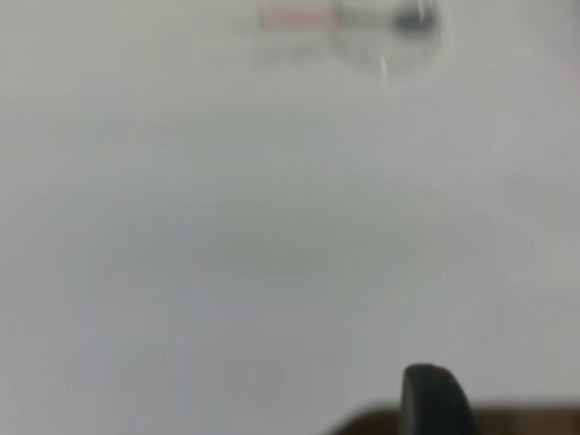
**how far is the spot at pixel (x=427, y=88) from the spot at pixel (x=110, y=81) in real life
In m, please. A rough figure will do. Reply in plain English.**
Measured point to point, the spot at pixel (x=110, y=81) and the spot at pixel (x=427, y=88) are 0.24 meters apart.

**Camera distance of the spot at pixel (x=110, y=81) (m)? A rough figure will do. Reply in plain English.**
From where the picture was taken, the spot at pixel (x=110, y=81) is about 0.54 meters away.

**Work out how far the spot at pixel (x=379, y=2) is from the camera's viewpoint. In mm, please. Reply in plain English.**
The spot at pixel (x=379, y=2) has a depth from the camera of 578 millimeters.

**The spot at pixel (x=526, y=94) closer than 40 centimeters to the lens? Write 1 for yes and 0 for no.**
0

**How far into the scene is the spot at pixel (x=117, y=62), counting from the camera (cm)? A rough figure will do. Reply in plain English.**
Looking through the camera, the spot at pixel (x=117, y=62) is about 55 centimeters away.

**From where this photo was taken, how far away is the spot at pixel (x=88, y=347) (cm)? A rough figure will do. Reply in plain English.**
The depth of the spot at pixel (x=88, y=347) is 46 centimeters.

